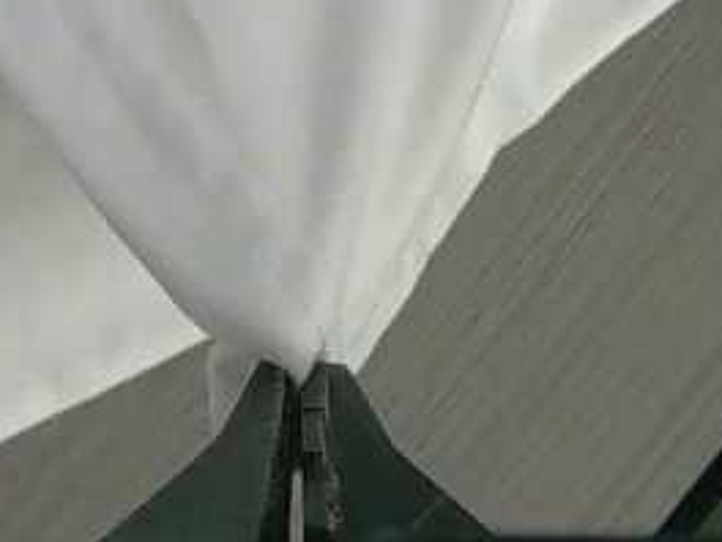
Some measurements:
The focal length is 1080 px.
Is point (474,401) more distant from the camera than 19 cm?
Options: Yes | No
Yes
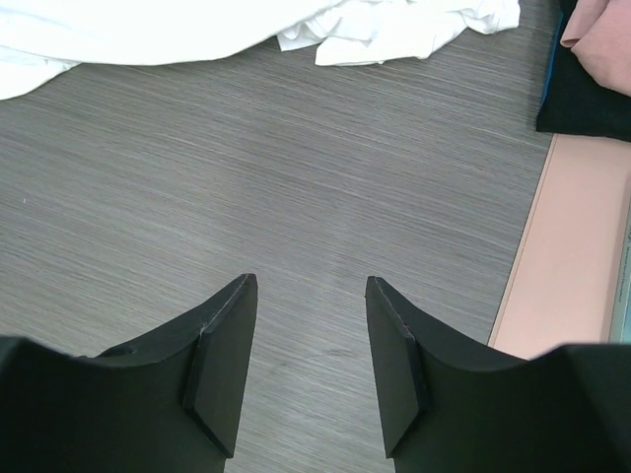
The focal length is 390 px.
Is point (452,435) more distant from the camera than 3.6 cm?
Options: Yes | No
Yes
